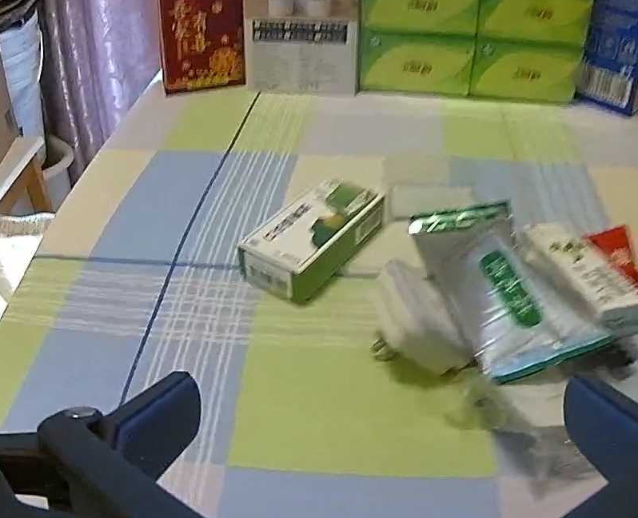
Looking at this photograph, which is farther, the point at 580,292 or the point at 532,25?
the point at 532,25

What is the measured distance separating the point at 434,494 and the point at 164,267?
0.264 m

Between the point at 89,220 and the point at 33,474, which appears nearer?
the point at 33,474

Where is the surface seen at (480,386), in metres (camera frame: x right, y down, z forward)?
(0.087, 0.070, 0.313)

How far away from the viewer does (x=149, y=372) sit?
368 millimetres

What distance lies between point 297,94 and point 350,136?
0.121 m

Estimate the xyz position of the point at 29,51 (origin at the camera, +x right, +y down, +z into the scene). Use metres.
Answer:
(-0.757, -0.518, 1.346)

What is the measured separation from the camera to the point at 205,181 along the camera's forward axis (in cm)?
54.2

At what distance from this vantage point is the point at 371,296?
1.390 feet

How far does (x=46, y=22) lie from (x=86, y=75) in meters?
0.201

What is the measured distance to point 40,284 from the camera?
433 millimetres

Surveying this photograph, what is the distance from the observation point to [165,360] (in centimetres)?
37.8

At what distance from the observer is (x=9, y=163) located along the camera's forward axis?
125.9cm

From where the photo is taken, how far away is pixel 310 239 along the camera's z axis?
1.399 ft

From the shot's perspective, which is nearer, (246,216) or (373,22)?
(246,216)

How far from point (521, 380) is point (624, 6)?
504 millimetres

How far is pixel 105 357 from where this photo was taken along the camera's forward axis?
377mm
